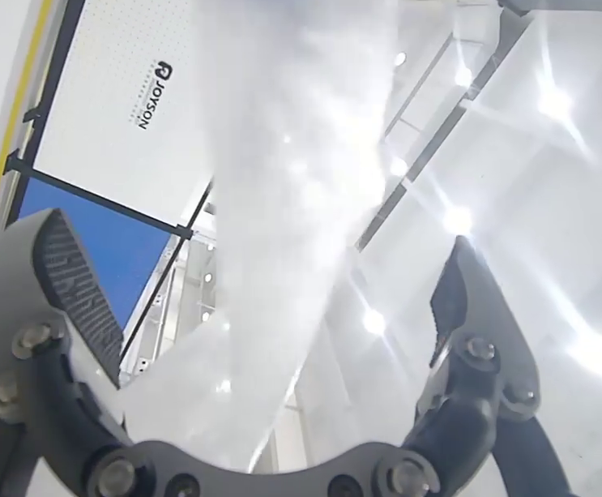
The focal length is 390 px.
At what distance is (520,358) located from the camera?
0.288ft

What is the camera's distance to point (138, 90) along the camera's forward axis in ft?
6.735

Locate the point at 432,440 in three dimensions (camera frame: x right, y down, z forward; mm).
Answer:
(24, 35, 74)

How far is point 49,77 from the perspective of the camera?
1.929m

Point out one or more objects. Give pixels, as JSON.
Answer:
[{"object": "tape", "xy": [296, 158]}]

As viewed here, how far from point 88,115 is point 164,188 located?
0.617m

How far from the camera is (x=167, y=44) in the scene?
6.432ft

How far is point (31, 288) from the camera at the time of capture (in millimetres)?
82

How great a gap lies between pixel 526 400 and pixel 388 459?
0.116ft

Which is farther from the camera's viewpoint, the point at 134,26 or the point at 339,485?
the point at 134,26

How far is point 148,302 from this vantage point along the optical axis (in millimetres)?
2882

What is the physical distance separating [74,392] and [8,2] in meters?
1.995

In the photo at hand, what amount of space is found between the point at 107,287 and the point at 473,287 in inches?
118.29

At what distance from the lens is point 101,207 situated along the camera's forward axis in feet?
7.849

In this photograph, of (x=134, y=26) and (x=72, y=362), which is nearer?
(x=72, y=362)

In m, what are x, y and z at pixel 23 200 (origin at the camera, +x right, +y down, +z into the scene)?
(-1.768, -0.298, 2.276)

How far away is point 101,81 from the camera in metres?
1.994
